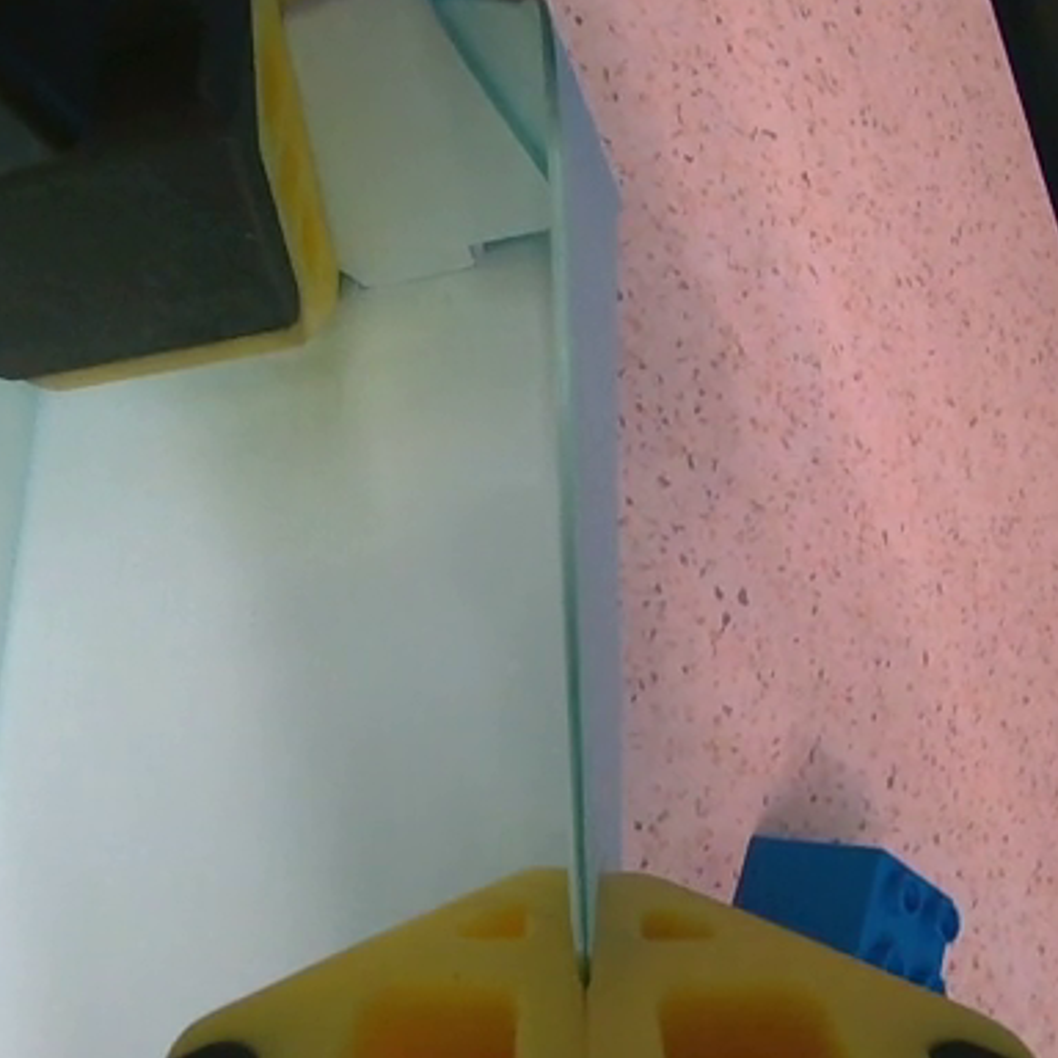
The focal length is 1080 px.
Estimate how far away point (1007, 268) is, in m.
0.40
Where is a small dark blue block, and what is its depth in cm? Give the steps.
Location: (847, 896)
Endpoints: (748, 853), (951, 939)
Span in pixels = sqrt((951 - 748)**2 + (939 - 853)**2) = 220 px
Real span ~ 4.9 cm
Distance from the camera = focal length * real span / span in pixels = 1080 * 4.9 / 220 = 24.1 cm
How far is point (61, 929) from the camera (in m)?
0.16
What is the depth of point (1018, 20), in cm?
44.5
